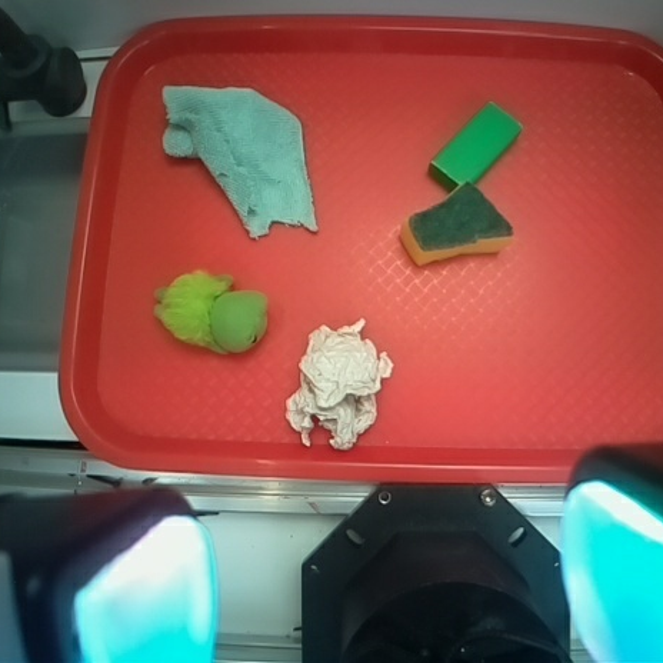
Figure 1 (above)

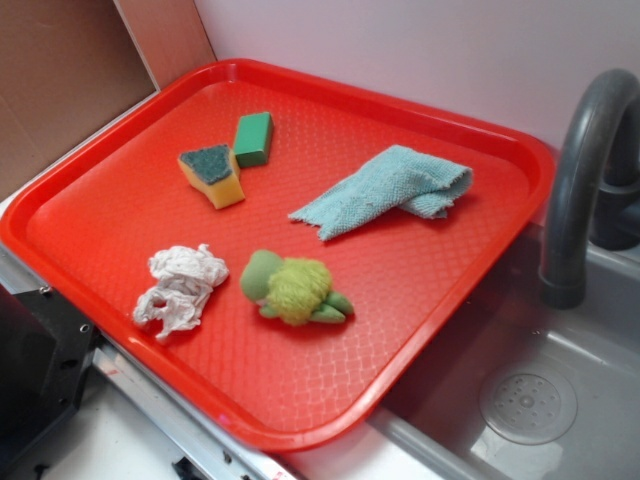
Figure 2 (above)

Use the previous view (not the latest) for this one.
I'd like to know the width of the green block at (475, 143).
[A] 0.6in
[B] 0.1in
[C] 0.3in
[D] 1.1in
[D] 1.1in
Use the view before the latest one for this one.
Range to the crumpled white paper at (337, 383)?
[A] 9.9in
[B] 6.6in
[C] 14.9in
[A] 9.9in
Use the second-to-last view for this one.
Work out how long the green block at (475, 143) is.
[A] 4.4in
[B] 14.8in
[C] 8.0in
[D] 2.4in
[D] 2.4in
